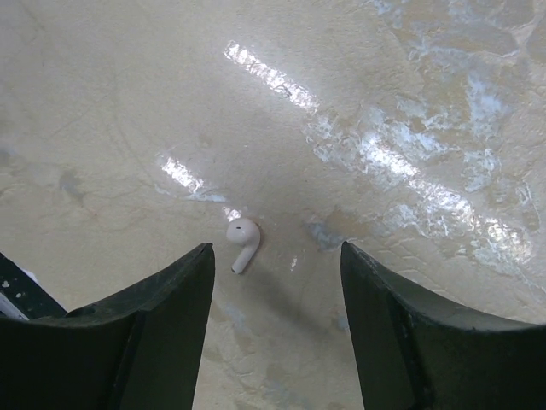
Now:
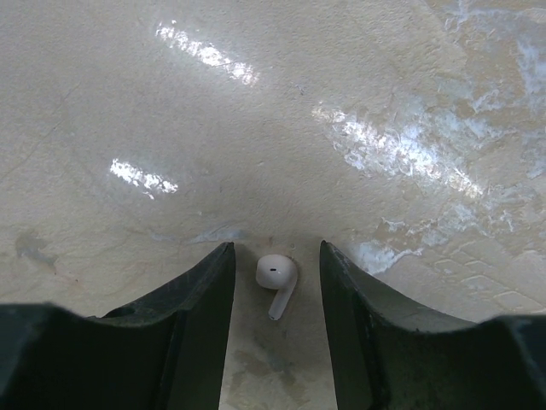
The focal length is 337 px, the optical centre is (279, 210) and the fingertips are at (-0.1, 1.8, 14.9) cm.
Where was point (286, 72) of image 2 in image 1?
[278, 77]
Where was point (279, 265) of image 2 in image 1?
[245, 225]
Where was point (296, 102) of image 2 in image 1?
[282, 101]
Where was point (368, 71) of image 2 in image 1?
[342, 84]
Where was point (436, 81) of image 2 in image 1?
[396, 99]
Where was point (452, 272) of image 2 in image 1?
[390, 263]
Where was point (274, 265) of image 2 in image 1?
[240, 225]
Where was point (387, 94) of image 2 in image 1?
[355, 104]
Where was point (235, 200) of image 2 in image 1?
[223, 171]
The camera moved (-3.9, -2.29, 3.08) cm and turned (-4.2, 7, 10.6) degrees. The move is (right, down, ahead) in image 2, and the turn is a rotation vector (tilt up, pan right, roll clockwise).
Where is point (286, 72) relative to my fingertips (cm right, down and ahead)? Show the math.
Match in image 1: (278, 77)
Lens distortion: small
Without the rotation = (278, 77) rotated by (4.2, -7, -10.6) degrees = (208, 52)
Shift in x = 208 - 286 = -78 px
Pixels from centre = 208 - 279 = -71 px
Depth = (focal length * move right - pixels from centre * move ahead) / shift = (337 * (-3.9) - (-71) * 3.08) / (-78) = (-1314.3 - (-218.68)) / (-78) = -1095.62 / (-78) = 14.0 cm
Right of the camera = (x - centre x) * depth / focal length = (286 - 279) * 14.0 / 337 = 0.3 cm
Down from the camera = (y - centre y) * depth / focal length = (72 - 210) * 14.0 / 337 = -5.7 cm
Offset = (right, down, depth) - fingertips = (0.3, -5.7, 14.0) - (-0.1, 1.8, 14.9) = (0.4, -7.5, -0.9) cm
Would closing now pinch that exact spot? no
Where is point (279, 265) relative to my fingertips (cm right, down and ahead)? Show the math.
Match in image 1: (245, 225)
Lens distortion: small
Without the rotation = (245, 225) rotated by (4.2, -7, -10.6) degrees = (204, 210)
Shift in x = 204 - 279 = -75 px
Pixels from centre = 204 - 279 = -75 px
Depth = (focal length * move right - pixels from centre * move ahead) / shift = (337 * (-3.9) - (-75) * 3.08) / (-75) = (-1314.3 - (-231)) / (-75) = -1083.3 / (-75) = 14.4 cm
Right of the camera = (x - centre x) * depth / focal length = (279 - 279) * 14.4 / 337 = 0.0 cm
Down from the camera = (y - centre y) * depth / focal length = (265 - 210) * 14.4 / 337 = 2.4 cm
Offset = (right, down, depth) - fingertips = (0.0, 2.4, 14.4) - (-0.1, 1.8, 14.9) = (0.1, 0.6, -0.5) cm
Would closing now pinch that exact spot? yes
